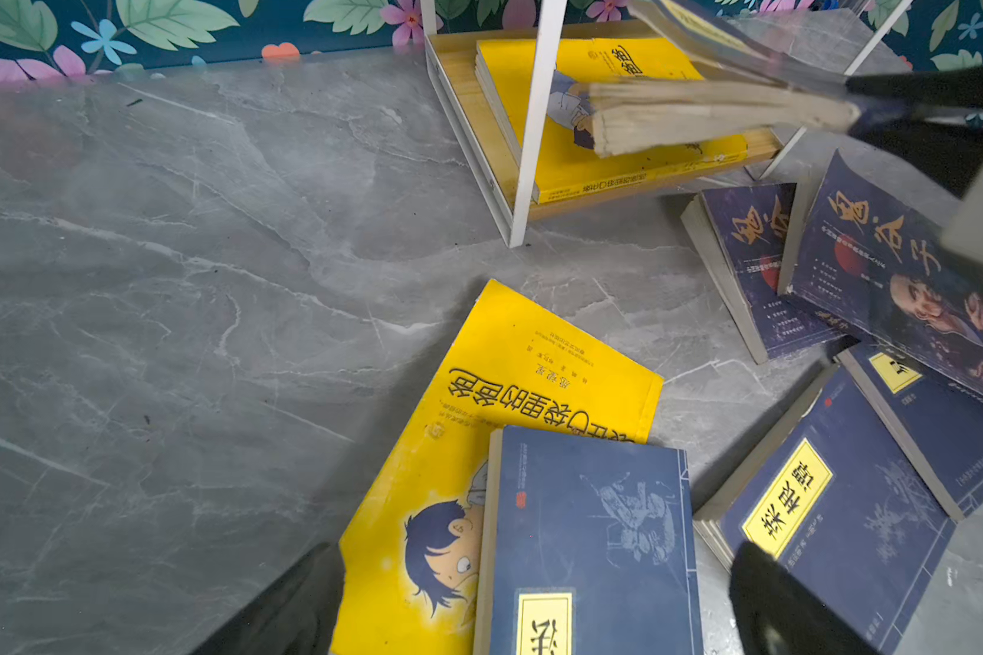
**Question:** Would you say the yellow book seen at (511,74) sits to the left of the claw?
(a) No
(b) Yes
**Answer:** b

**Question:** What direction should the gripper shift laterally to get closer to the yellow cover seen at (485,380)?
(a) right
(b) left
**Answer:** b

**Question:** Down or up in the picture: which way must the yellow book seen at (511,74) go to end up at the yellow cover seen at (485,380)?
(a) up
(b) down
**Answer:** b

